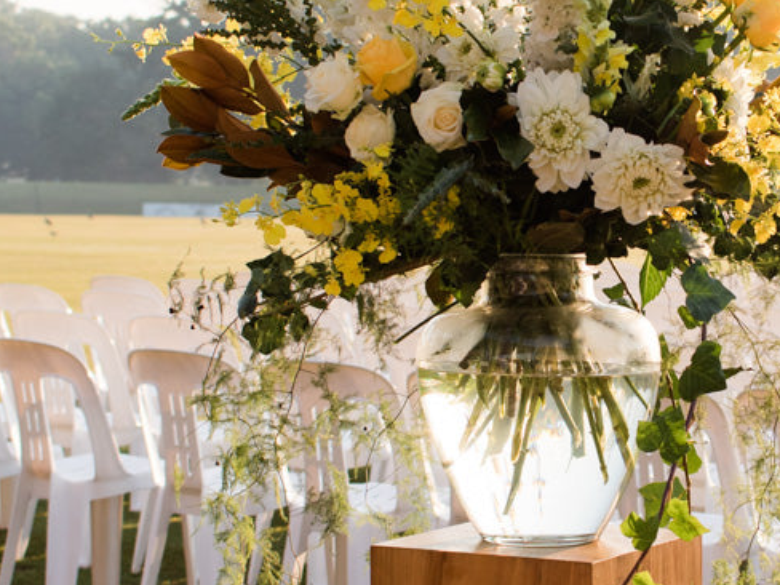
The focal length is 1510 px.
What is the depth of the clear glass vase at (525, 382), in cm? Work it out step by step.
Opposite edges: (538, 253), (538, 545)
True span ≈ 33.1 cm
Apparent span = 545 - 253 = 292 px
Distance from the camera = focal length × true span / apparent span = 1510 × 33.1 / 292 = 171.2 cm
